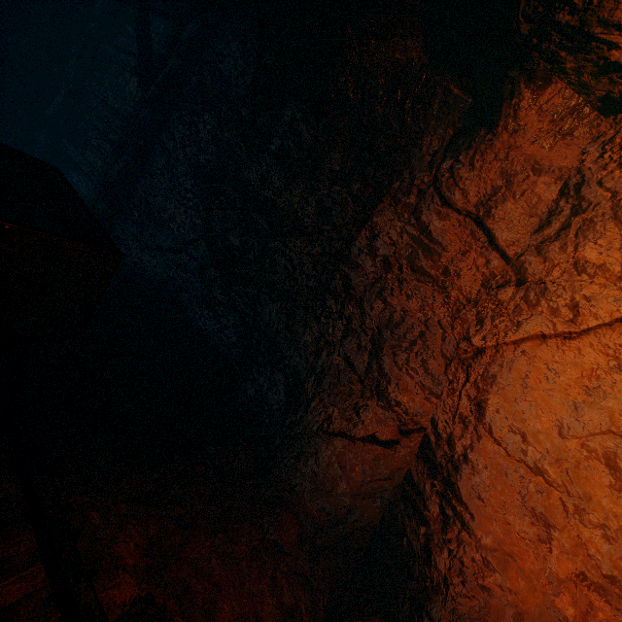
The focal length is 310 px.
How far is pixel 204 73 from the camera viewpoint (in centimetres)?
499

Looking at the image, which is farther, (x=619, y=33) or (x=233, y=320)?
(x=233, y=320)

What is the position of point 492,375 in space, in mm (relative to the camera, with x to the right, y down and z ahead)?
(1485, 530, 2549)

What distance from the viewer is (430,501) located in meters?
2.65

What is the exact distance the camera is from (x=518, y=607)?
84.9 inches

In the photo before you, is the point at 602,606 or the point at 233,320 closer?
the point at 602,606

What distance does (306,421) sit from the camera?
3293 millimetres

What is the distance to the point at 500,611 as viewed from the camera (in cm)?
216

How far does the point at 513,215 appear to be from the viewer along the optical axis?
277cm

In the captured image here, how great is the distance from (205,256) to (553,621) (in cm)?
562

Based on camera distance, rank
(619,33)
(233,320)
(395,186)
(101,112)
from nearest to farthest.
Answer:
(619,33) → (395,186) → (233,320) → (101,112)

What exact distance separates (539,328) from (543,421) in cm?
71

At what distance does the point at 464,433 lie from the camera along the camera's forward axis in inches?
101

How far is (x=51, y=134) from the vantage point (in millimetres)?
6602

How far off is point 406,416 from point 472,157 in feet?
8.04

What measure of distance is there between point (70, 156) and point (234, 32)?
4.24 m

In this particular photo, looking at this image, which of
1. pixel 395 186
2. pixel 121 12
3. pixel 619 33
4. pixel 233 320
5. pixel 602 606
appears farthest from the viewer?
pixel 121 12

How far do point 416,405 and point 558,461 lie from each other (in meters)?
1.06

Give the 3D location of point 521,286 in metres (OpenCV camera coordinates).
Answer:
(1.76, -0.21, 2.60)

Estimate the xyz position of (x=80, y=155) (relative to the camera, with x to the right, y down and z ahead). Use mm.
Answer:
(-4572, -3070, 6160)

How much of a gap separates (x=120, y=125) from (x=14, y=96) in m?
2.85

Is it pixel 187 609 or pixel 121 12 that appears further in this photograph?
pixel 121 12

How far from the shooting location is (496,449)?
2.44 meters
